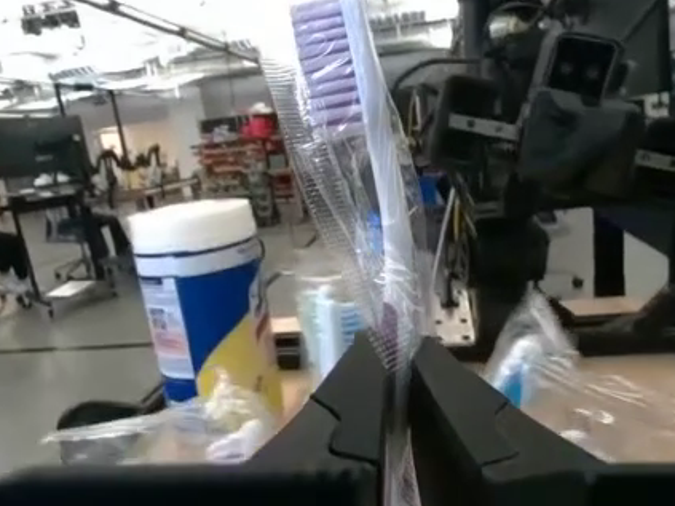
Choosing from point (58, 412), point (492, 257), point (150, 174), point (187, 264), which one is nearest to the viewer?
point (187, 264)

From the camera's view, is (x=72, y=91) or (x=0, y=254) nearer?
(x=0, y=254)

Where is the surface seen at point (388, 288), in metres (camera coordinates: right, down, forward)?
(0.010, 0.007, 0.098)

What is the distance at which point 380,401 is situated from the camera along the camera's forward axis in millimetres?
74

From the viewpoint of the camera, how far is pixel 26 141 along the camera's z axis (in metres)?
3.839

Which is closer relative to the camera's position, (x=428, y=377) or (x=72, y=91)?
(x=428, y=377)

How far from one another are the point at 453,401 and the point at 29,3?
614.6 centimetres

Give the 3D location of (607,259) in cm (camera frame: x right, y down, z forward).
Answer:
(70.4, 1.7, 132.9)

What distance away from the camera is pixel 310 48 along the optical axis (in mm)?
105

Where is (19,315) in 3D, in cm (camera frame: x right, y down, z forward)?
(-255.4, 50.2, 415.7)

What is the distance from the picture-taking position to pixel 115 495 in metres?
0.035

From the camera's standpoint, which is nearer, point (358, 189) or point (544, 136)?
point (358, 189)

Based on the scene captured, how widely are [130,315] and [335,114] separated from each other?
4.013 metres

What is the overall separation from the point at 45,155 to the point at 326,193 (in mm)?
4448

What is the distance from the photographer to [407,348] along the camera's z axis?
0.308 ft

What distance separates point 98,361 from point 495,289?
117.48 inches

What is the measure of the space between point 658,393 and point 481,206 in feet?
0.773

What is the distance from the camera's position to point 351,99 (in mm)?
102

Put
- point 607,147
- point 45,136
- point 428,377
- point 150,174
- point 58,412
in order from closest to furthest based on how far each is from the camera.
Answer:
point 428,377 → point 607,147 → point 58,412 → point 45,136 → point 150,174

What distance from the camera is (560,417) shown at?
1.459 feet

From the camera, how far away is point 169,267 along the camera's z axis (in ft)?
1.418

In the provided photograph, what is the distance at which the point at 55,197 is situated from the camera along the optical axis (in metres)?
3.970

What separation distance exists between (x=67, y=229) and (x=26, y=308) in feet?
2.421
